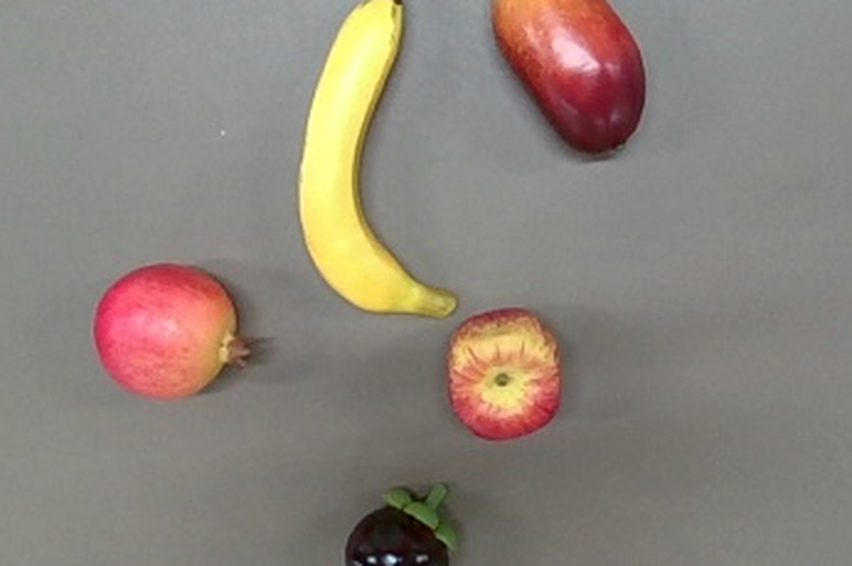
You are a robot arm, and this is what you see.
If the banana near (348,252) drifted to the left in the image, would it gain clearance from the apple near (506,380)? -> yes
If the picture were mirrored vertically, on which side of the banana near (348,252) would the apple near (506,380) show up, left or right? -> right
